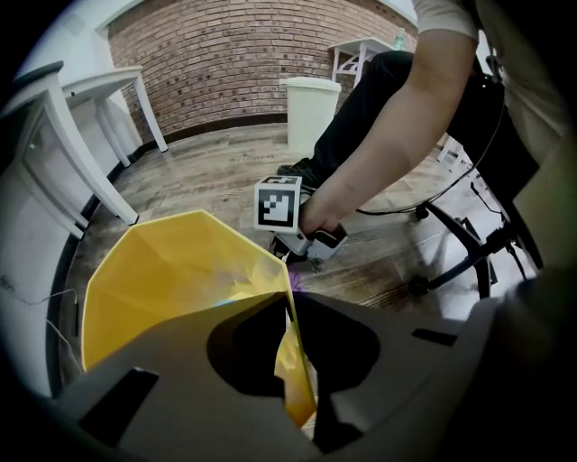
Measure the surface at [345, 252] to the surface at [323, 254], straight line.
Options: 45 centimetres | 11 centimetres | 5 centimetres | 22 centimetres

22 centimetres

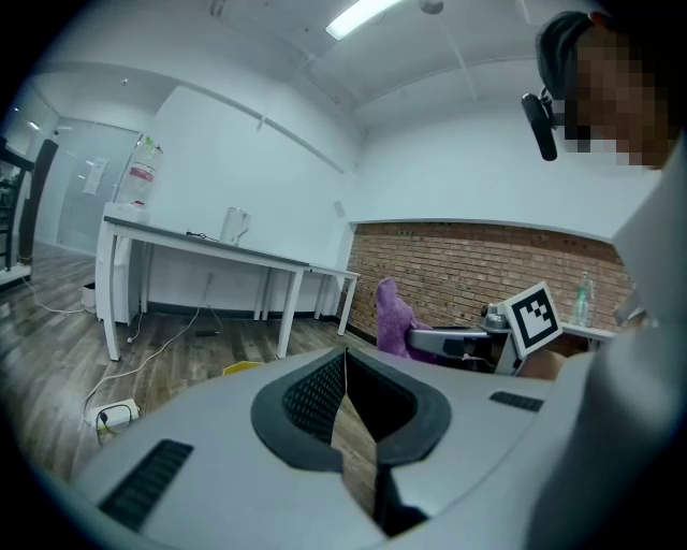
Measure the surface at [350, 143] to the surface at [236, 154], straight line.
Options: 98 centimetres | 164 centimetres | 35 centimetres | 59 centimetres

164 centimetres

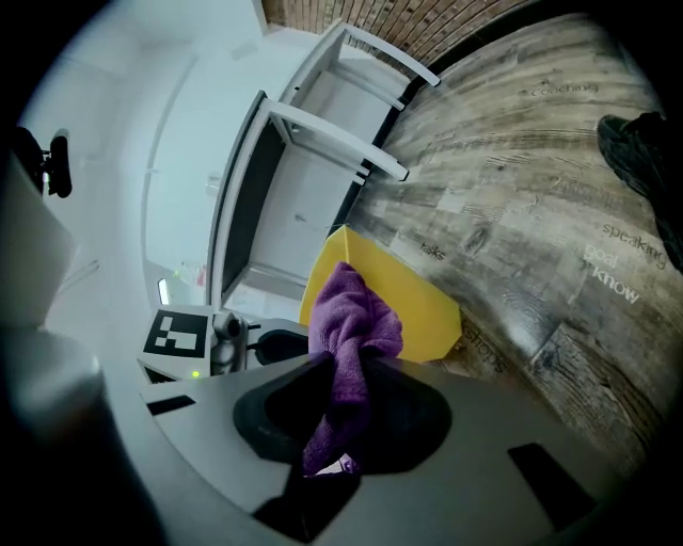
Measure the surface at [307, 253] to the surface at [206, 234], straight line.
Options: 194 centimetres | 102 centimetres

102 centimetres

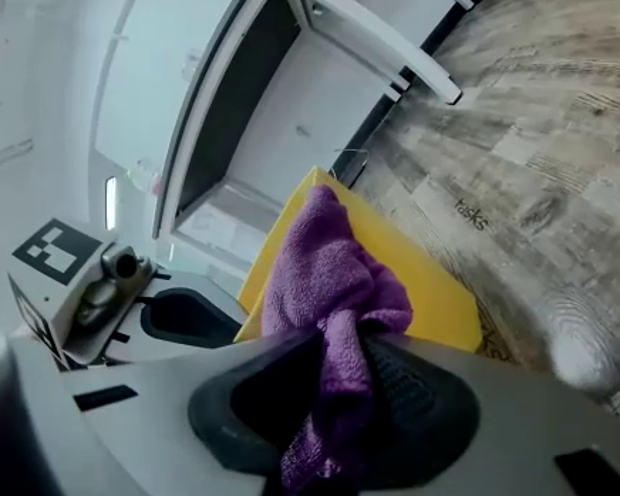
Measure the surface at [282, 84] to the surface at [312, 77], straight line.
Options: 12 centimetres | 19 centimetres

19 centimetres

